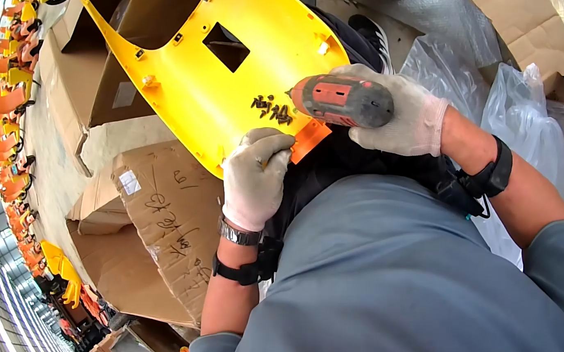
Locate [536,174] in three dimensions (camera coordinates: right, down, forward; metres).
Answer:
(0.286, -0.002, 0.172)

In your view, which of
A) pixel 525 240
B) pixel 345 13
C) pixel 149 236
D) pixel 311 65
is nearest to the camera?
pixel 525 240

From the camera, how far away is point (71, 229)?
88.8 cm

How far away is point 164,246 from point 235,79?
0.45 meters

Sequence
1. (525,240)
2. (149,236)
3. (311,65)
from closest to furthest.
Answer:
(525,240) → (311,65) → (149,236)

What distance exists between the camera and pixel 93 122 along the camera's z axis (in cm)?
53.2

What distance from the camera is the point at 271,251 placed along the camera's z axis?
35.7cm

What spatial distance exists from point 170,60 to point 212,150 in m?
0.21

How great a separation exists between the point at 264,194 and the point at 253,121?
0.15m

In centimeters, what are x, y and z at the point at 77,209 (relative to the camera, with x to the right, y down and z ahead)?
(-100.0, 15.9, 90.9)

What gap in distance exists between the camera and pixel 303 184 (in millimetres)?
410

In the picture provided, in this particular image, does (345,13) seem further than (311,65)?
Yes

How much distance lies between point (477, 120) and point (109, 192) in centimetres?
114.5

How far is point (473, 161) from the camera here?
200 millimetres

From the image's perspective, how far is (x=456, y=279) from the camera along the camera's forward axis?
13.5 cm

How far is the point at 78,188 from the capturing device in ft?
5.72

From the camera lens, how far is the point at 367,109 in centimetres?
19.9

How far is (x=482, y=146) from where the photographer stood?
7.55 inches

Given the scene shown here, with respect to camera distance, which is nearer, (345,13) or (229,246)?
(229,246)

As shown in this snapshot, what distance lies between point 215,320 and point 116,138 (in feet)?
4.56

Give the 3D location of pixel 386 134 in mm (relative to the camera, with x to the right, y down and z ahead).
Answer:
(106, -42, 238)

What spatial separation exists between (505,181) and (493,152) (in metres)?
0.03

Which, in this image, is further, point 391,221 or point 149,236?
point 149,236
